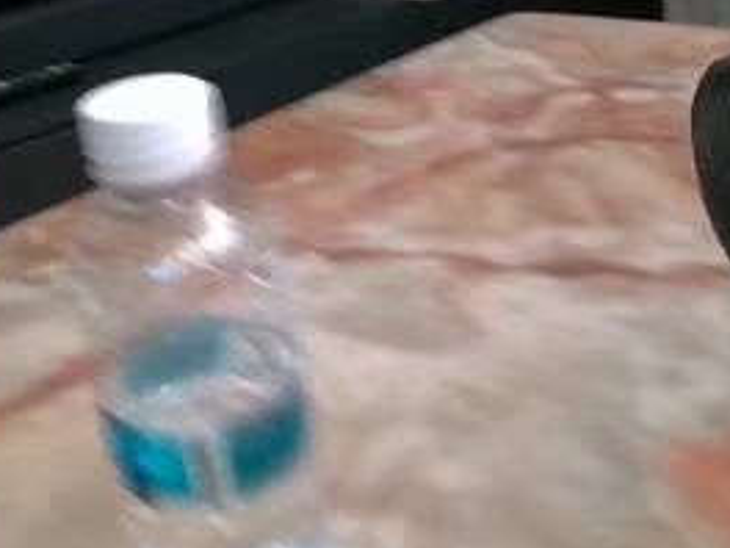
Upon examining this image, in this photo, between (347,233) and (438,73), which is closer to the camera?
(347,233)

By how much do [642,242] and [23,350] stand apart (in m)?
0.242

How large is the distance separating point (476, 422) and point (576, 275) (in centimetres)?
10.1

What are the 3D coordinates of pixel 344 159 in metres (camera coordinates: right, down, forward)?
(-0.012, -0.058, 0.565)

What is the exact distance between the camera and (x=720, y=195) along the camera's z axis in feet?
0.340

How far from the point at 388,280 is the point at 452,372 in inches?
2.81

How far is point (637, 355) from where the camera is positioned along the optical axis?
0.378 m

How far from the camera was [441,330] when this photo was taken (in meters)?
0.403

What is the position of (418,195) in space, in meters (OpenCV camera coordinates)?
(0.023, -0.036, 0.513)

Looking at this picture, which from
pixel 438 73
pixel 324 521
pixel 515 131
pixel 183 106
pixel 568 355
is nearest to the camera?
pixel 183 106

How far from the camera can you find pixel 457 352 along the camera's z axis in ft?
1.274

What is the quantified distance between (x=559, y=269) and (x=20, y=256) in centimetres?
23.7

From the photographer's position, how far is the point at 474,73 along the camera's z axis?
26.54 inches

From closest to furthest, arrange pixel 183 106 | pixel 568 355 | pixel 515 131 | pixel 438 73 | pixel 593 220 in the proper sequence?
pixel 183 106 → pixel 568 355 → pixel 593 220 → pixel 515 131 → pixel 438 73

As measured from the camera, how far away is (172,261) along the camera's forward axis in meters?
0.242

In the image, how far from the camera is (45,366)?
404 millimetres

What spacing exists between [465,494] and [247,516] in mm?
80

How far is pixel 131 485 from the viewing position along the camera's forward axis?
0.866 ft

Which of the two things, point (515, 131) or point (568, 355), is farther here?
point (515, 131)

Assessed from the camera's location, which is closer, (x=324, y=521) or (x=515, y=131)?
(x=324, y=521)

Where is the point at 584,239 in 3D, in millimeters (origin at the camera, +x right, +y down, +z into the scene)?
(85, -14, 457)

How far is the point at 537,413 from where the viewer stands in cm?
35.4
